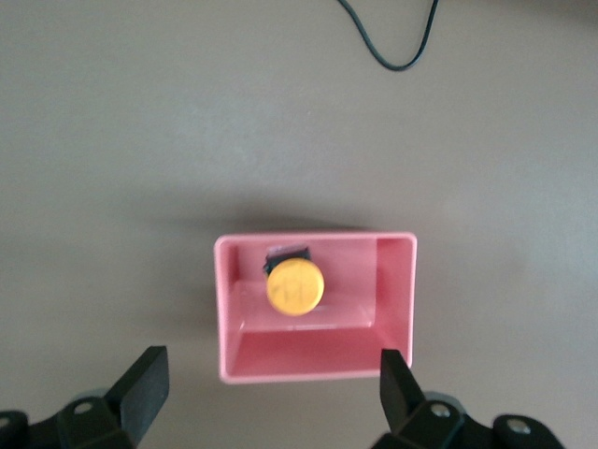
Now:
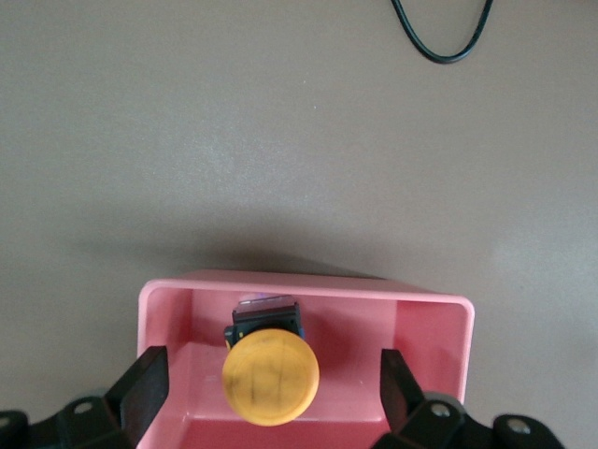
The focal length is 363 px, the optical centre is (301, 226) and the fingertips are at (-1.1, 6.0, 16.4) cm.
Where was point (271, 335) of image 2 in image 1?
[293, 261]
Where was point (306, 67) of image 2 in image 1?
[301, 83]
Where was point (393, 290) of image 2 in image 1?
[367, 232]
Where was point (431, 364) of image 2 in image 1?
[395, 280]
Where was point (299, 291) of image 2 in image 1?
[309, 238]
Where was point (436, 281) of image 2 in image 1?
[403, 227]
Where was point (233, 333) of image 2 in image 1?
[269, 267]
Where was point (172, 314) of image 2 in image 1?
[229, 260]
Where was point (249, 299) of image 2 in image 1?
[275, 248]
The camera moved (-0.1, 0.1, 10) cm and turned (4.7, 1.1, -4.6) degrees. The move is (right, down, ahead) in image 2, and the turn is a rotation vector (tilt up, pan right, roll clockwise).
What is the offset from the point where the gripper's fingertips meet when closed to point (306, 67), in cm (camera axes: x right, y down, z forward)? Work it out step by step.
Same point in image 1: (301, 83)
Lens distortion: small
Corrected for the turn = (301, 83) rotated by (-4.7, -1.1, 4.6) degrees = (304, 117)
Shift in y = 117 − 67 = 50 px
Pixels from centre = 117 − 226 = -109 px
Depth = (focal length × move down − pixels from centre × move ahead) / shift = (363 × 0.1 − (-109) × 10) / 50 = (36.3 − (-1090)) / 50 = 1126.3 / 50 = 22.5 cm
Right of the camera = (x − centre x) × depth / focal length = (306 − 301) × 22.5 / 363 = 0.3 cm
Down from the camera = (y − centre y) × depth / focal length = (67 − 226) × 22.5 / 363 = -9.9 cm
From the fingertips = (right, down, depth) − fingertips = (0.3, -9.9, 22.5) − (-1.1, 6.0, 16.4) = (1.4, -15.9, 6.1) cm
Would closing now pinch that exact spot? no
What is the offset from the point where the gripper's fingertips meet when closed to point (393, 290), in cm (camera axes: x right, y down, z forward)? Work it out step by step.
Same point in image 1: (367, 232)
Lens distortion: small
Corrected for the turn = (367, 232) rotated by (-4.7, -1.1, 4.6) degrees = (358, 267)
Shift in x = 358 − 393 = -35 px
Pixels from centre = 358 − 301 = 57 px
Depth = (focal length × move right − pixels from centre × move ahead) / shift = (363 × (-0.1) − 57 × 10) / (-35) = (-36.3 − 570) / (-35) = -606.3 / (-35) = 17.3 cm
Right of the camera = (x − centre x) × depth / focal length = (393 − 301) × 17.3 / 363 = 4.4 cm
Down from the camera = (y − centre y) × depth / focal length = (290 − 226) × 17.3 / 363 = 3.1 cm
From the fingertips = (right, down, depth) − fingertips = (4.4, 3.1, 17.3) − (-1.1, 6.0, 16.4) = (5.5, -2.9, 0.9) cm
Would closing now pinch that exact spot? no
